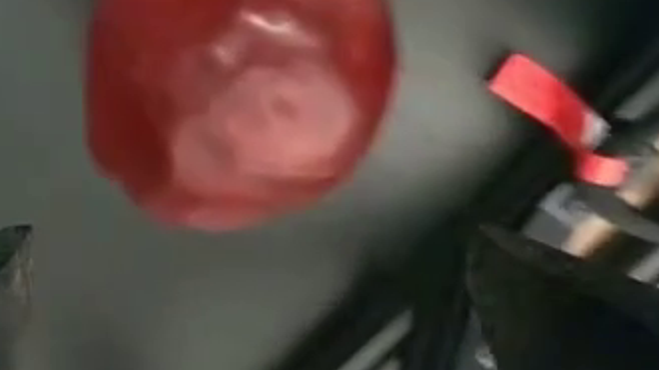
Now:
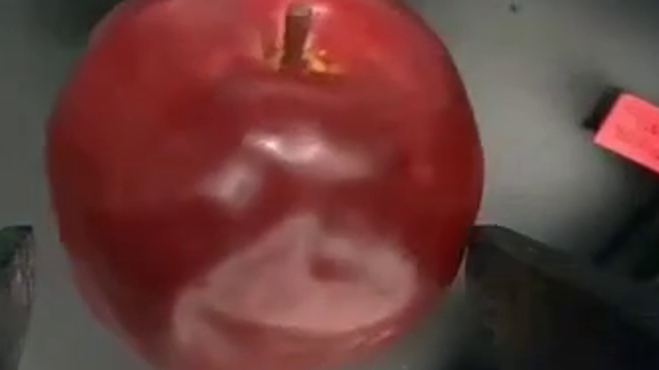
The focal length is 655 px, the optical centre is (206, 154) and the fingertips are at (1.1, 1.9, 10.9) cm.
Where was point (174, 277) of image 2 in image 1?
[182, 109]
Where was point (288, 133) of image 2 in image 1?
[267, 22]
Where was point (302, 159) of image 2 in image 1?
[280, 30]
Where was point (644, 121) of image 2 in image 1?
[527, 76]
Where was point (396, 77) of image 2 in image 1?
out of view
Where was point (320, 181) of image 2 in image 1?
[290, 46]
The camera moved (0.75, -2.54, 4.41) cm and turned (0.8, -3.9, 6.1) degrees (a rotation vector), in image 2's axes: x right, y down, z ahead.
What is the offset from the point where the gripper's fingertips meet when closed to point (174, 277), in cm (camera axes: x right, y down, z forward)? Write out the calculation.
Same point in image 1: (182, 109)
Lens distortion: small
Corrected for the turn = (182, 109) rotated by (-0.8, 3.9, -6.1) degrees = (222, 119)
Parallax in y = 119 - 277 = -158 px
Pixels from centre = 119 - 154 = -35 px
Depth = (focal length * move down - pixels from centre * move ahead) / parallax = (655 * (-2.54) - (-35) * 4.41) / (-158) = (-1663.7 - (-154.35)) / (-158) = -1509.35 / (-158) = 9.6 cm
Right of the camera = (x - centre x) * depth / focal length = (174 - 206) * 9.6 / 655 = -0.5 cm
Down from the camera = (y - centre y) * depth / focal length = (277 - 154) * 9.6 / 655 = 1.8 cm
From the fingertips = (right, down, depth) - fingertips = (-0.5, 1.8, 9.6) - (1.1, 1.9, 10.9) = (-1.6, -0.1, -1.3) cm
Between the fingers? yes
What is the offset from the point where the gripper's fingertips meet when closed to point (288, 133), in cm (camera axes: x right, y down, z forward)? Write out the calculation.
Same point in image 1: (267, 22)
Lens distortion: small
Corrected for the turn = (267, 22) rotated by (-0.8, 3.9, -6.1) degrees = (298, 22)
Parallax in y = 22 - 133 = -111 px
Pixels from centre = 22 - 154 = -132 px
Depth = (focal length * move down - pixels from centre * move ahead) / parallax = (655 * (-2.54) - (-132) * 4.41) / (-111) = (-1663.7 - (-582.12)) / (-111) = -1081.58 / (-111) = 9.7 cm
Right of the camera = (x - centre x) * depth / focal length = (288 - 206) * 9.7 / 655 = 1.2 cm
Down from the camera = (y - centre y) * depth / focal length = (133 - 154) * 9.7 / 655 = -0.3 cm
From the fingertips = (right, down, depth) - fingertips = (1.2, -0.3, 9.7) - (1.1, 1.9, 10.9) = (0.1, -2.2, -1.2) cm
Between the fingers? no
